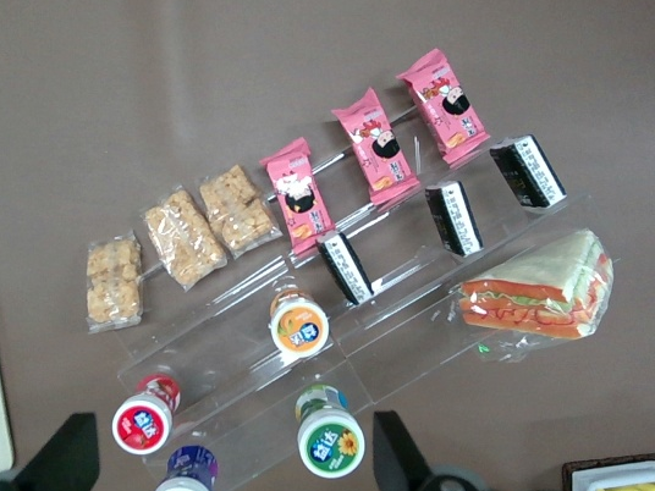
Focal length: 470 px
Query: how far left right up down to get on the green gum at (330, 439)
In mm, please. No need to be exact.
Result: right: 59 and down: 129
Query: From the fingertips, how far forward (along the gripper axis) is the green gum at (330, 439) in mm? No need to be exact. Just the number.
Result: 221
